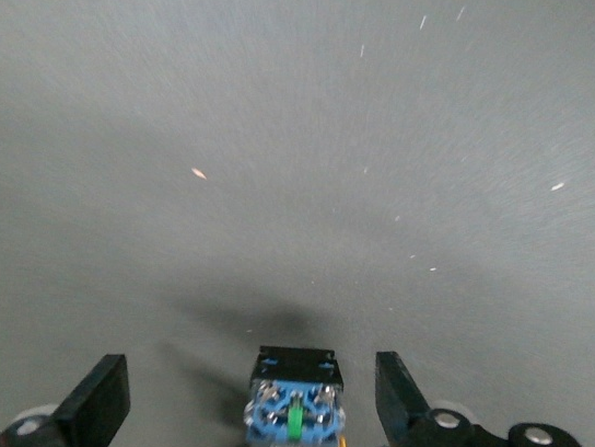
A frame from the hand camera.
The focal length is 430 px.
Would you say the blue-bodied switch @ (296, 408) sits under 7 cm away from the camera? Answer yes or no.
no

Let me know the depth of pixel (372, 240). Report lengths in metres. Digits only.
0.179

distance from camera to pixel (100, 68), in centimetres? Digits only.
16.7

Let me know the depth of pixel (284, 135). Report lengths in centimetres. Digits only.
17.2

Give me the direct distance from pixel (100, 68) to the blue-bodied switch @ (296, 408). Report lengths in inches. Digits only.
6.1

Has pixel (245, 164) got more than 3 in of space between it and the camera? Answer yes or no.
yes

